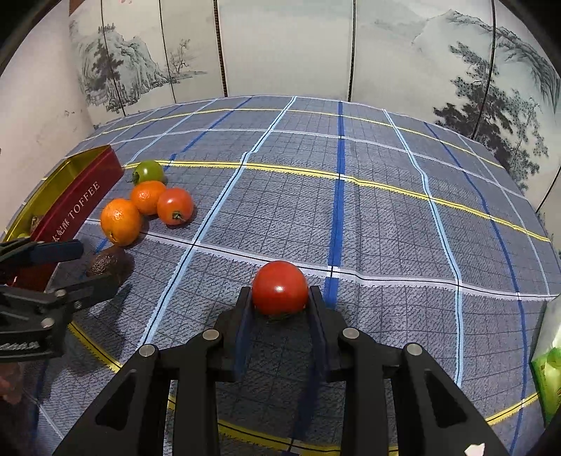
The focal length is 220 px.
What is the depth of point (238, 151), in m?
0.248
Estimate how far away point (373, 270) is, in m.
0.137
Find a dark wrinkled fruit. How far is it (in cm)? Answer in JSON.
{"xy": [112, 260], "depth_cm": 12.1}
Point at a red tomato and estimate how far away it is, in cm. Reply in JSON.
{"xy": [279, 287], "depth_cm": 10.3}
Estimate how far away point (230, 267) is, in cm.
14.4
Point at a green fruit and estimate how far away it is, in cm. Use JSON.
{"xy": [149, 170], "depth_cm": 18.6}
